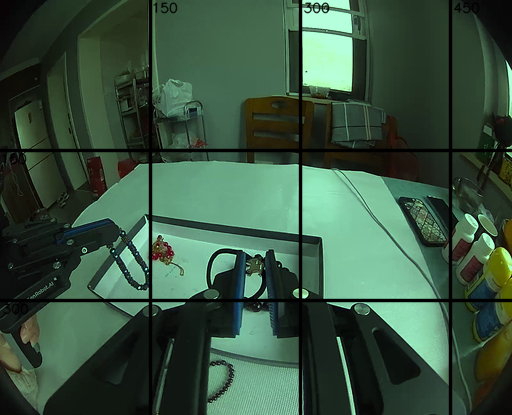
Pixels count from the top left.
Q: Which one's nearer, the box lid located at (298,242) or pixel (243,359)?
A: pixel (243,359)
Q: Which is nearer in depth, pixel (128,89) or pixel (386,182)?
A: pixel (386,182)
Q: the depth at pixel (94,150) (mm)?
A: roughly 1639 mm
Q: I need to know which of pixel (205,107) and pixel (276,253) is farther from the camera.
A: pixel (205,107)
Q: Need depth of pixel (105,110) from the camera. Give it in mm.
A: roughly 1636 mm
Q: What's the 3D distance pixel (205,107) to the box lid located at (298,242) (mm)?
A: roughly 1213 mm
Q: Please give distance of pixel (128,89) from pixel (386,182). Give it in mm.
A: roughly 2628 mm
